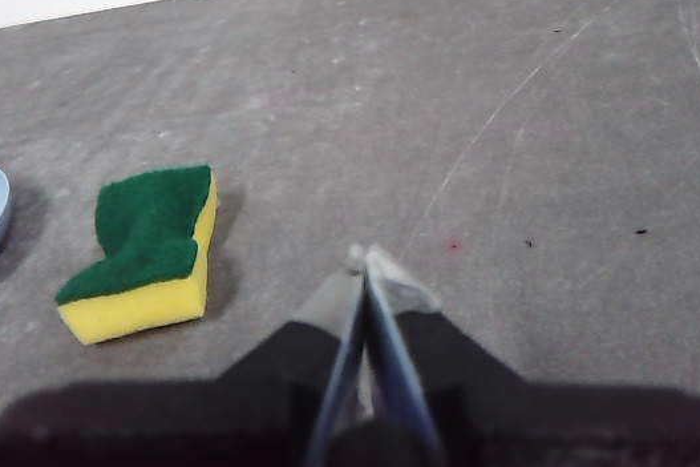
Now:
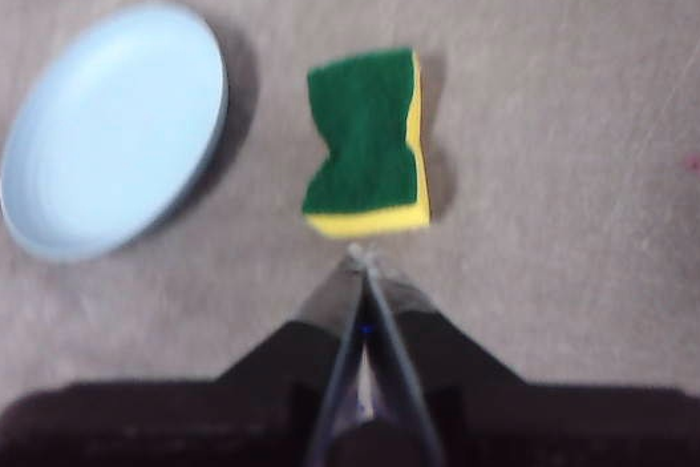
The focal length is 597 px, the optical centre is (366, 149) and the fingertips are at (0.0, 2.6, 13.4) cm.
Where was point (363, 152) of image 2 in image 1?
[142, 237]
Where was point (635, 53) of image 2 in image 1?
[405, 179]
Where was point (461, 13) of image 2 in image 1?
[263, 164]
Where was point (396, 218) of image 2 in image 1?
[164, 304]
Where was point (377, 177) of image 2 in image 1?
[152, 253]
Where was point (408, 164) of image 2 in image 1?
[189, 246]
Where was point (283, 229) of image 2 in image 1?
[24, 355]
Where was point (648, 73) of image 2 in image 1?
[414, 190]
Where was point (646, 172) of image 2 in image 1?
[414, 255]
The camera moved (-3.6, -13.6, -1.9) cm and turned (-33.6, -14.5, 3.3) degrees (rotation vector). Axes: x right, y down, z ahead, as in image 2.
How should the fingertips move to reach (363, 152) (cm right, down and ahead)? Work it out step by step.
Same point in image 1: (142, 237)
Lens distortion: small
With the camera's turn undone = (142, 237) rotated by (33.6, 14.5, -3.3) degrees = (290, -119)
Parallax in y = -119 − 152 = -271 px
Pixels from centre = -119 − 149 = -268 px
Depth = (focal length × move down − pixels from centre × move ahead) / parallax = (597 × (-13.6) − (-268) × (-1.9)) / (-271) = (-8119.2 − 509.2) / (-271) = -8628.4 / (-271) = 31.8 cm
Right of the camera = (x − centre x) × depth / focal length = (363 − 366) × 31.8 / 597 = -0.2 cm
Down from the camera = (y − centre y) × depth / focal length = (152 − 149) × 31.8 / 597 = 0.2 cm
Offset = (right, down, depth) − fingertips = (-0.2, 0.2, 31.8) − (0.0, 2.6, 13.4) = (-0.2, -2.4, 18.4) cm
Is that point where the fingertips would close? no
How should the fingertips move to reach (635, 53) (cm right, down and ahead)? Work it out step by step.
Same point in image 1: (405, 179)
Lens distortion: small
With the camera's turn undone = (405, 179) rotated by (33.6, 14.5, -3.3) degrees = (578, -226)
Parallax in y = -226 − 53 = -279 px
Pixels from centre = -226 − 149 = -375 px
Depth = (focal length × move down − pixels from centre × move ahead) / parallax = (597 × (-13.6) − (-375) × (-1.9)) / (-279) = (-8119.2 − 712.5) / (-279) = -8831.7 / (-279) = 31.7 cm
Right of the camera ≈ 14.1 cm
Down from the camera ≈ -5.0 cm
Offset = (right, down, depth) − fingertips = (14.1, -5.0, 31.7) − (0.0, 2.6, 13.4) = (14.1, -7.6, 18.3) cm
Is that point where the fingertips would close? no
